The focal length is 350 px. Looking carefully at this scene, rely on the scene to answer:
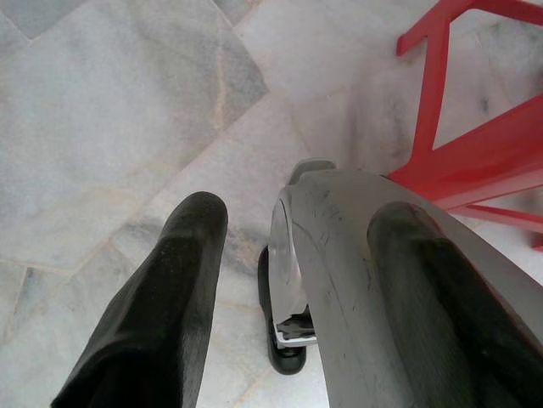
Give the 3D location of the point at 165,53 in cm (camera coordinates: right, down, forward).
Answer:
(-18.5, -25.8, 59.0)

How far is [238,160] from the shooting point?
580 mm

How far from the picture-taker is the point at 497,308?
0.201ft

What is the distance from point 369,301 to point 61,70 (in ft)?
2.170

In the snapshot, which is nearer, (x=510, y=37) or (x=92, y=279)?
(x=92, y=279)

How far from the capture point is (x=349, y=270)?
0.372ft

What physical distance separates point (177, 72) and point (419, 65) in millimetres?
429

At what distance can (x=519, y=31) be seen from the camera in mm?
646

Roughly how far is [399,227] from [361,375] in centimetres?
4.4

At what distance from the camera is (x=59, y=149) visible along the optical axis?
1.847ft

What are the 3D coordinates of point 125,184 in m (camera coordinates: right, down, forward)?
(-0.243, -0.033, 0.565)

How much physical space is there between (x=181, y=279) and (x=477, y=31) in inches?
30.51

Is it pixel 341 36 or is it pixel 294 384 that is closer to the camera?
pixel 294 384

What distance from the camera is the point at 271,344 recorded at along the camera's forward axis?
1.649 feet

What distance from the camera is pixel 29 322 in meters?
0.535

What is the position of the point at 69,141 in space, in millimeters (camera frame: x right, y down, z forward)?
(-335, -103, 565)

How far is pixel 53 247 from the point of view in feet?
1.797

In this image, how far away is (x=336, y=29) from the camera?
24.22 inches

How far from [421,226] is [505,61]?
0.732 meters

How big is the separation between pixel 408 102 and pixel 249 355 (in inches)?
20.06

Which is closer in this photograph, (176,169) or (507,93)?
(176,169)
